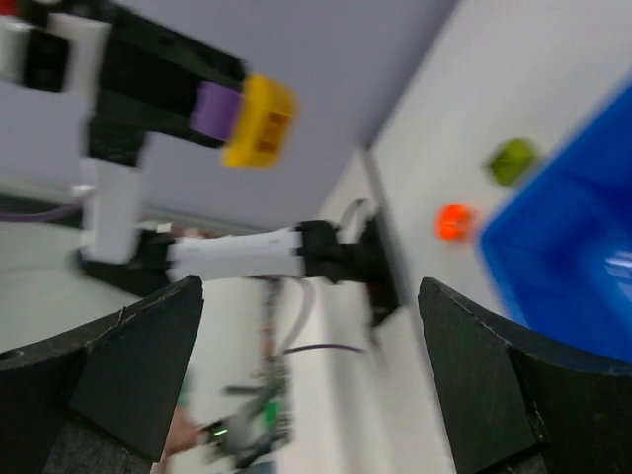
What's the spacing between the jaw tips and the bright blue rectangular plastic tray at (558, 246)?
12.1 inches
Lateral offset direction of the purple lego relative to the TCP: left or right?
Left
Along the gripper's forward direction, how far do the fingertips have left to the purple lego?
5.5 inches
